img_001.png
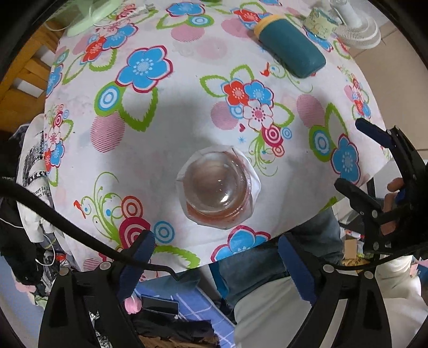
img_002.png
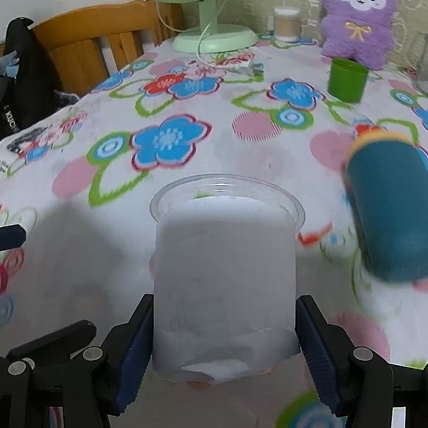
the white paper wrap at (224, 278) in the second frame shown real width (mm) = 54
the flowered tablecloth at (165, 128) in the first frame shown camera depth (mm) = 182
